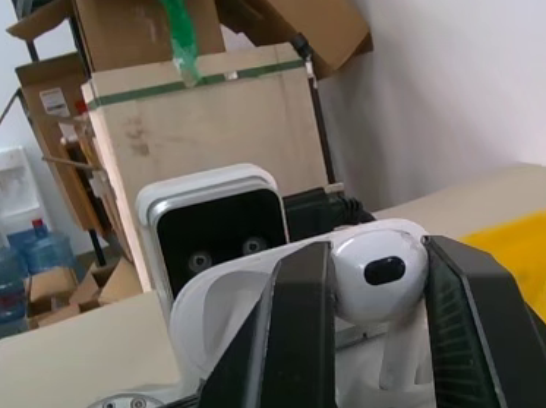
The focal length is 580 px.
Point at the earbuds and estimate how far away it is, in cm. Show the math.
Location: (379, 275)
Edge pixels: (378, 230), (383, 322)
Size in pixels = √((383 - 378)² + (322 - 230)²) = 92 px
Real size ≈ 1.5 cm
Depth = focal length × real size / size in pixels = 580 × 1.5 / 92 = 9.5 cm
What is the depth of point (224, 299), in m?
0.159
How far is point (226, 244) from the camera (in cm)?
19.8
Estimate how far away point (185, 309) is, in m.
0.163
